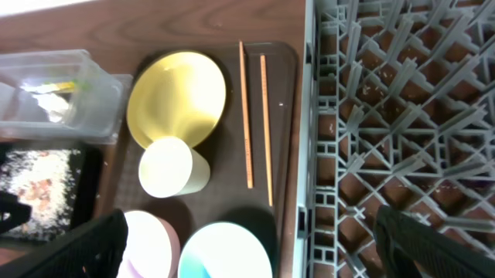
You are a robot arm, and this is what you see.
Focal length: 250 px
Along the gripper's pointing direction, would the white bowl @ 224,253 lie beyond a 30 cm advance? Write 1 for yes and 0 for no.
0

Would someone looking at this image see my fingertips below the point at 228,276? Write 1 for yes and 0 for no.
0.

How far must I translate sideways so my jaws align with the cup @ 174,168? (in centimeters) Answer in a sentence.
The lateral move that lines the hand up with the cup @ 174,168 is 9.1 cm to the left.

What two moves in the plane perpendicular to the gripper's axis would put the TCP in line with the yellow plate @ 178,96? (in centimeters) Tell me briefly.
Go 12.0 cm to the left and 4.6 cm down.

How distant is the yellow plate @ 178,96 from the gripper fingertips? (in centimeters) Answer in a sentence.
Distance from the claw tips to the yellow plate @ 178,96 is estimated at 38.1 cm.

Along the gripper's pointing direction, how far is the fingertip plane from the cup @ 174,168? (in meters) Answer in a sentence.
The along-axis distance from the fingertips to the cup @ 174,168 works out to 0.201 m.

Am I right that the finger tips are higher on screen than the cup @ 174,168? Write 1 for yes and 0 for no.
0.

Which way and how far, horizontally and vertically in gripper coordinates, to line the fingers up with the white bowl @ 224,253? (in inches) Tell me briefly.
Shift 1.2 in to the left and 8.5 in down.

